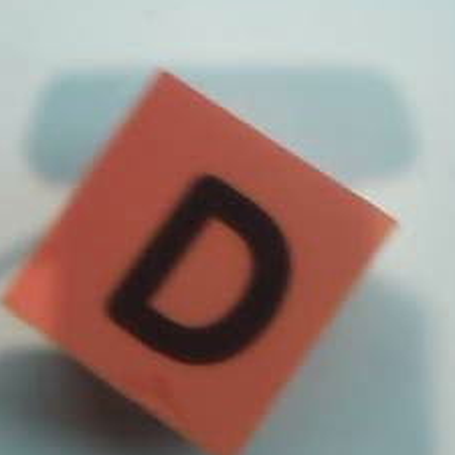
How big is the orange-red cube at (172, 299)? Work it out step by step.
True size ≈ 5.1 cm
Edges: (114, 385), (279, 144)
Size in the image = √((279 − 114)² + (385 − 144)²) = 292 px
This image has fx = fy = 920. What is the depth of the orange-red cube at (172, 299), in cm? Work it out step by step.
Depth = focal length × true size / size in the image = 920 × 5.1 / 292 = 16.1 cm
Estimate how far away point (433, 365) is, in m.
0.203
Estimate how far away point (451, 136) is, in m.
0.208
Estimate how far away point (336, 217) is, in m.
0.158
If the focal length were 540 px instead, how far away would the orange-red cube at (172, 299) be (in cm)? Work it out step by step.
Depth = focal length × true size / size in the image = 540 × 5.1 / 292 = 9.4 cm
